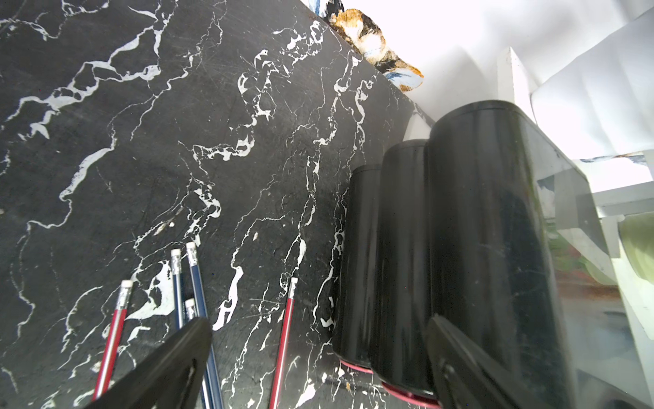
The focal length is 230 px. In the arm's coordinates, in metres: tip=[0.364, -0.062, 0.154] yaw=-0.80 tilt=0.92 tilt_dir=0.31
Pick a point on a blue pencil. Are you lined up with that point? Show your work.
Blue pencil: at (191, 252)
Going straight down, the gripper lands at: (241, 304)
Gap right in the picture ≈ -0.048 m
Gap up in the picture ≈ 0.042 m
Picture right, in the arm's axes = (cos(yaw), sin(yaw)) = (cos(-0.80), sin(-0.80)) = (0.697, -0.717)
Picture up, in the arm's axes = (-sin(yaw), cos(yaw)) = (0.717, 0.697)
Move = gap right * picture right + gap up * picture up = -0.048 * (0.697, -0.717) + 0.042 * (0.717, 0.697) = (-0.003, 0.064) m
Goal = tip + move = (0.364, -0.062) + (-0.003, 0.064) = (0.361, 0.002) m
Distance to move = sqrt((-0.003)^2 + 0.064^2) = 0.064 m
Lined up (within 0.02 m)? 0.064 >= 0.02, so no
